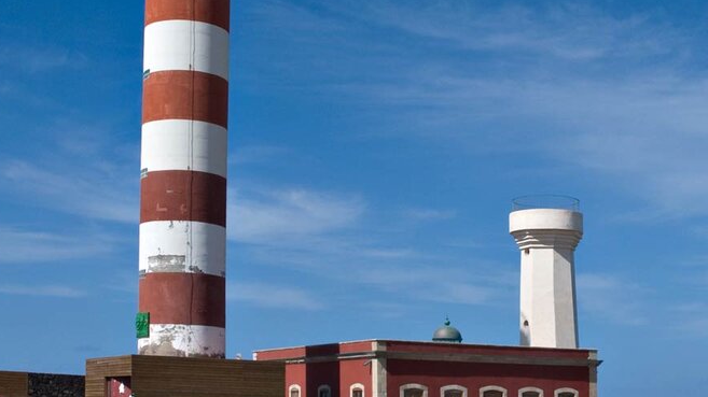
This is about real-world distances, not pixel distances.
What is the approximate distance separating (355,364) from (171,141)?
8440mm

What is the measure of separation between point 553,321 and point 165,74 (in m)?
15.4

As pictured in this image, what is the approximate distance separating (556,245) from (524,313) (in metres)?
2.42

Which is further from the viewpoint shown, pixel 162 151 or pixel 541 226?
pixel 541 226

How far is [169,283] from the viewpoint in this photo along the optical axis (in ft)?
115

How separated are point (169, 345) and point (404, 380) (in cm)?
704

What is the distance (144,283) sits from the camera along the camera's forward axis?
35453mm

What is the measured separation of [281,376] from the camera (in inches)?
1459

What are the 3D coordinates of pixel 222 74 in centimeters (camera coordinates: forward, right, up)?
(3636, -331, 314)

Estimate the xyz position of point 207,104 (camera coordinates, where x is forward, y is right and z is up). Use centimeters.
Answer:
(3576, -362, 234)

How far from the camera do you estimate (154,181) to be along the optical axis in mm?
35445

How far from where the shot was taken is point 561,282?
4463cm

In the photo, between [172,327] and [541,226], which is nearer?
[172,327]

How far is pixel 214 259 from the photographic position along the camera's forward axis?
3542 cm

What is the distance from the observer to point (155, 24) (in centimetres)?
3624

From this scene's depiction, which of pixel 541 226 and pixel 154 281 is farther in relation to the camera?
pixel 541 226

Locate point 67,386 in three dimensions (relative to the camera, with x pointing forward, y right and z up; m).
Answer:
(38.11, -7.41, -4.90)

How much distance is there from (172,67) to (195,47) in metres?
0.74

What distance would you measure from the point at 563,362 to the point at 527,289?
372 cm

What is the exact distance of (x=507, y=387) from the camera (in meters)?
40.8

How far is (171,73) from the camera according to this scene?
3570 cm
